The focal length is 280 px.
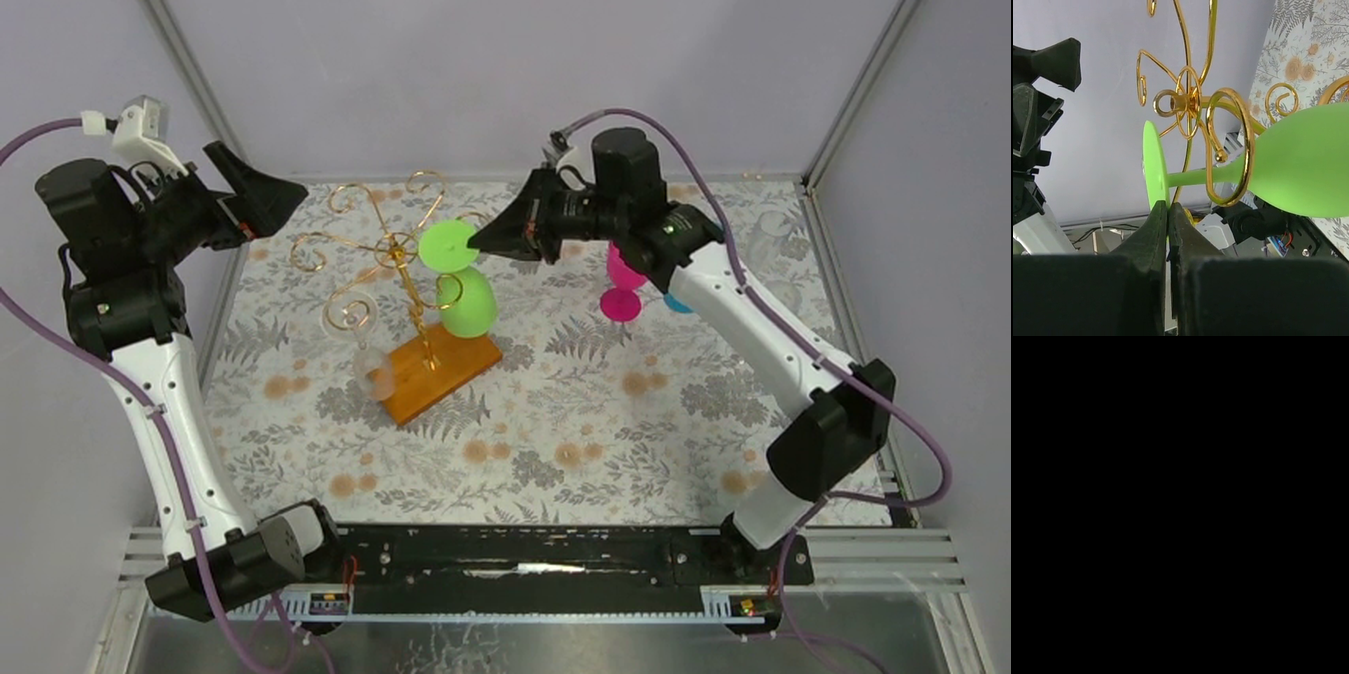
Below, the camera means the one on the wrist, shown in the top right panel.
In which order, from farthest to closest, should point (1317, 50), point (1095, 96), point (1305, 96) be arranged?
point (1095, 96) > point (1305, 96) > point (1317, 50)

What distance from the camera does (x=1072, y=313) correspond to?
29 millimetres

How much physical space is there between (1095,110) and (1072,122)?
62 millimetres

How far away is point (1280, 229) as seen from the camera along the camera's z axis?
1.890ft

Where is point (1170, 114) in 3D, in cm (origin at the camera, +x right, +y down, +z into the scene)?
(-0.8, -4.3, 22.1)

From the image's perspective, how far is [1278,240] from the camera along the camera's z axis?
62.3 centimetres

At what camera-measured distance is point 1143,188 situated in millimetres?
841

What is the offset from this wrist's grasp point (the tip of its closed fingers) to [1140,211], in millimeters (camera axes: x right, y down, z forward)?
(-127, 124, 750)

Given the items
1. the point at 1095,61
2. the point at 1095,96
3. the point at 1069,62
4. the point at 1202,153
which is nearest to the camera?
the point at 1069,62

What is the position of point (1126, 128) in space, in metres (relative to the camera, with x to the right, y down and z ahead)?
(-0.141, -0.102, 0.706)

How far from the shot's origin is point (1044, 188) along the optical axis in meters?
0.737

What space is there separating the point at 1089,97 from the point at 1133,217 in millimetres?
422

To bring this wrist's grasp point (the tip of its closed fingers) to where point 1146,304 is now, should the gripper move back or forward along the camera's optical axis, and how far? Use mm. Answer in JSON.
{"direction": "back", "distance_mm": 98}

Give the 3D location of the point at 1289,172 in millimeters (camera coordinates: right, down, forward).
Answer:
(63, 3, 161)

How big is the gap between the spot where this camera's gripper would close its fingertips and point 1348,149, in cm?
10.3

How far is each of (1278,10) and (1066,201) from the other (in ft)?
2.341

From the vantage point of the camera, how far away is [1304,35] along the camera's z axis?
0.515m

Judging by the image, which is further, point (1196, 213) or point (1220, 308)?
point (1196, 213)

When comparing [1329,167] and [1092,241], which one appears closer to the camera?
[1329,167]

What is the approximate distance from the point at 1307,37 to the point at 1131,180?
0.559m

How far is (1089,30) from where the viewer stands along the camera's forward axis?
1.804 feet

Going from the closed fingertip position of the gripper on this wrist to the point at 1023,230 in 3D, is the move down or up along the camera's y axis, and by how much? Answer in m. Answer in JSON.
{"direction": "down", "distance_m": 0.072}

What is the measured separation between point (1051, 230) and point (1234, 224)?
32.6cm

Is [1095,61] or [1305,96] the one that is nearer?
[1305,96]

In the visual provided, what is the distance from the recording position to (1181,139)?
78.0 cm

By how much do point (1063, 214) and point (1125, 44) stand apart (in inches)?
20.46

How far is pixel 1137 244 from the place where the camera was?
85 millimetres
